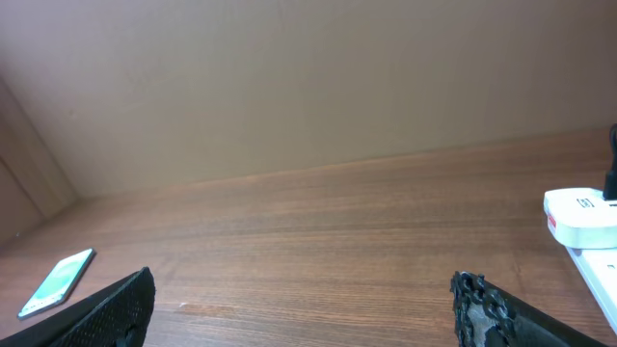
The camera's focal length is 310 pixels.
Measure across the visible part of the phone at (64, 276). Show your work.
Physical size ≈ 14.5 cm
Edge pixels: (36, 314), (85, 249)
Size in pixels = sqrt((85 - 36)^2 + (314 - 249)^2) = 81 px
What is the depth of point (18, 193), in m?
0.828
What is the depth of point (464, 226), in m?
0.376
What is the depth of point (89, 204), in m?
0.879
